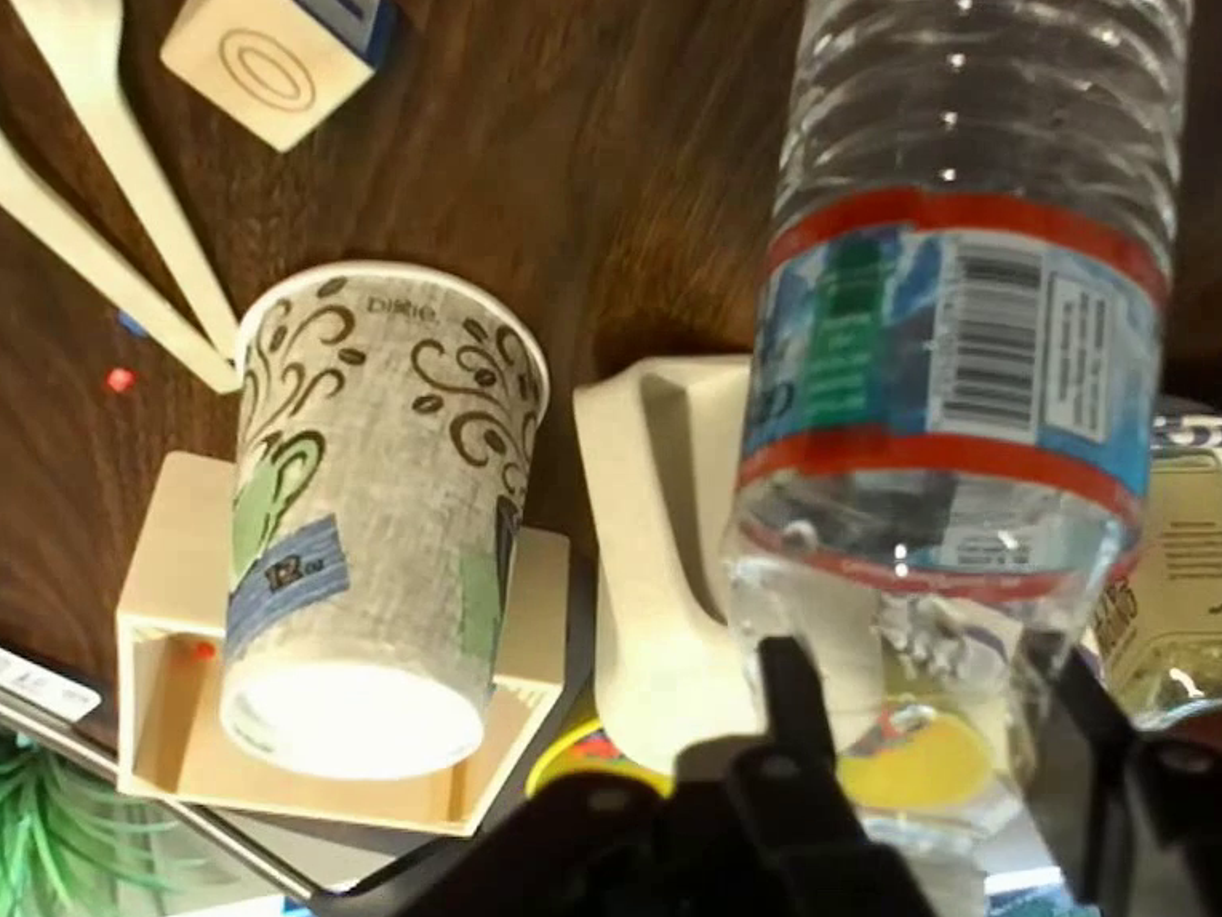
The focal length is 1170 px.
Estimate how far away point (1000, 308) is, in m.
0.155
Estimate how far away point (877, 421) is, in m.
0.154
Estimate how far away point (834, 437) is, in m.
0.156
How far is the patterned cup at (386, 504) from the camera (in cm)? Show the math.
Real size ≈ 13.3 cm
Edges: (374, 778), (398, 265)
Size in the image = √((398 - 374)² + (778 - 265)²) = 514 px
Depth = focal length × real size / size in the image = 1170 × 13.3 / 514 = 30.3 cm
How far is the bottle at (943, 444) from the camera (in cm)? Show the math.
Real size ≈ 5.6 cm
Edges: (746, 416), (1147, 473)
Size in the image = √((1147 - 746)² + (473 - 416)²) = 405 px
Depth = focal length × real size / size in the image = 1170 × 5.6 / 405 = 16.2 cm
